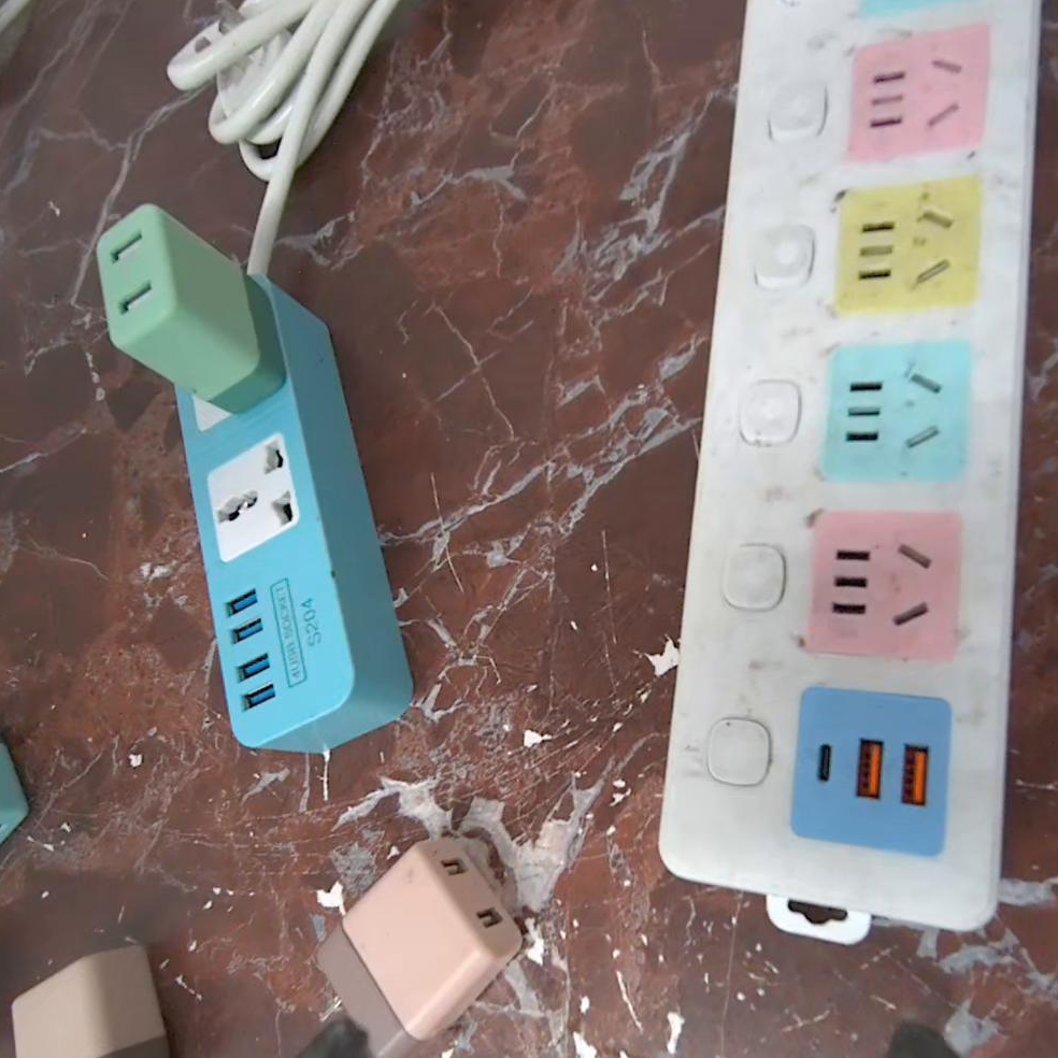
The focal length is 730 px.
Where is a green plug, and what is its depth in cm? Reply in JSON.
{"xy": [182, 302], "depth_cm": 21.3}
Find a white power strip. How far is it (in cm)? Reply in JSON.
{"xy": [861, 470], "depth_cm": 18.5}
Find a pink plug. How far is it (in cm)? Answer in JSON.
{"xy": [90, 1039], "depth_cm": 24.1}
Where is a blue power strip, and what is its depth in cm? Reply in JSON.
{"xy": [291, 547], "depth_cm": 24.0}
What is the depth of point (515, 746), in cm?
23.7
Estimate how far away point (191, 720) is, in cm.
28.3
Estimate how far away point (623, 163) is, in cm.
25.9
